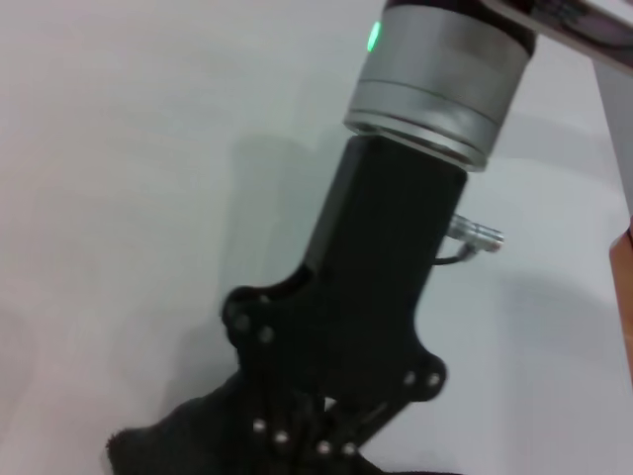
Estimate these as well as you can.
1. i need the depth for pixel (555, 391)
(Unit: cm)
34.0 cm.
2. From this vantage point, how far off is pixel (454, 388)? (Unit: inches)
12.8 in.
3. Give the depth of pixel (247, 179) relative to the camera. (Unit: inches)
16.4 in.
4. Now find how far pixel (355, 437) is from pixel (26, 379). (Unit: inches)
6.0 in.
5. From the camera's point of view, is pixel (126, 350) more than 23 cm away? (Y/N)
Y.
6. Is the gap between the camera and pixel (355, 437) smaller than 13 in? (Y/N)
Y.
